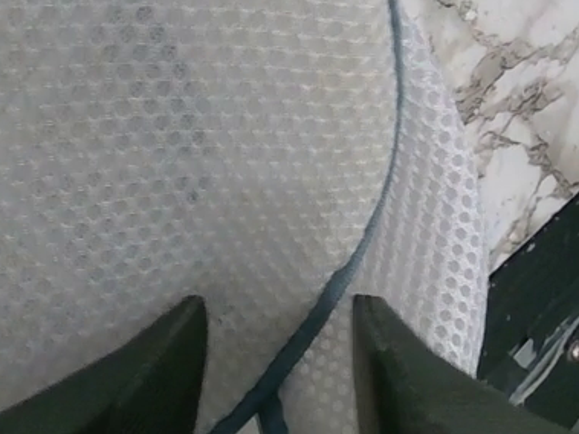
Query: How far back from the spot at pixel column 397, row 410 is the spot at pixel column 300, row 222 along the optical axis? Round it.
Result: 3 inches
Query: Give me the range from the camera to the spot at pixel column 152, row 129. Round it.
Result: 5 inches
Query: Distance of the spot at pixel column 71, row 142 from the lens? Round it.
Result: 5 inches
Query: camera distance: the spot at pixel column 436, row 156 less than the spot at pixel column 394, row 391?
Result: No
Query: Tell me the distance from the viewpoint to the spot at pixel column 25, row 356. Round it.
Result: 5 inches
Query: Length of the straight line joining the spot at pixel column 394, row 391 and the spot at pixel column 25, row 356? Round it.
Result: 3 inches
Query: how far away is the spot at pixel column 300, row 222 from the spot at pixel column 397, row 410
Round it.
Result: 3 inches
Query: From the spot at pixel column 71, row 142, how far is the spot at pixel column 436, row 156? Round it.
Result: 3 inches
